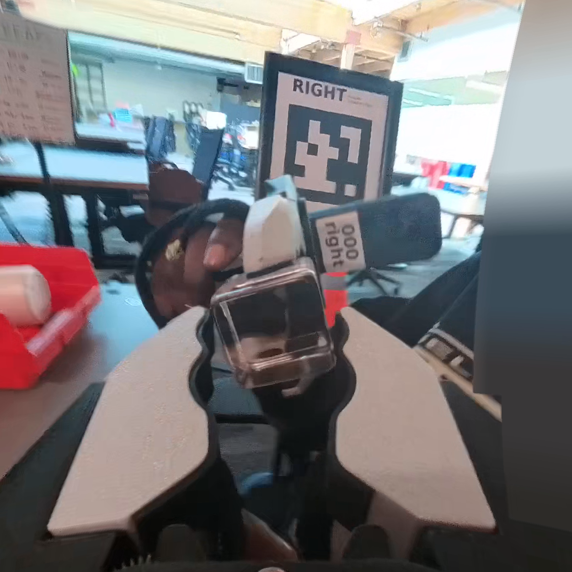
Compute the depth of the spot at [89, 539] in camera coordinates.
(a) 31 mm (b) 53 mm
b
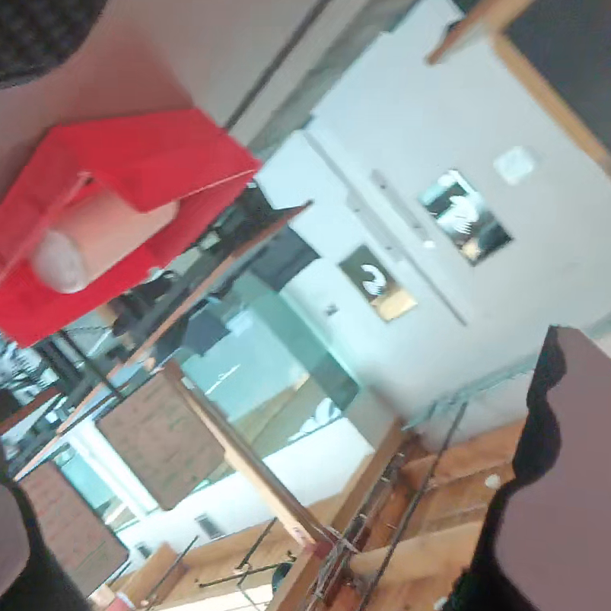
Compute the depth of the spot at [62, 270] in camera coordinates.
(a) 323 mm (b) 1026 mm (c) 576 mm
c
